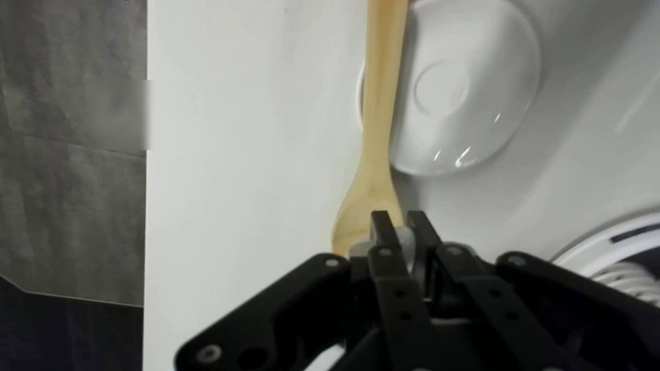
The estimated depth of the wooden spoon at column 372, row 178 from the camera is 276 mm.
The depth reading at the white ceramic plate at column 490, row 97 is 263 mm.
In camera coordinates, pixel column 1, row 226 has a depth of 1410 mm.
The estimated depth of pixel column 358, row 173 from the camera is 280 mm.
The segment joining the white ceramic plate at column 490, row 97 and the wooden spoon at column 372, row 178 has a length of 99 mm.
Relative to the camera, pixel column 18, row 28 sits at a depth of 1048 mm.
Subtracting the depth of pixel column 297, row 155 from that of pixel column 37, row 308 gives 1357 mm.
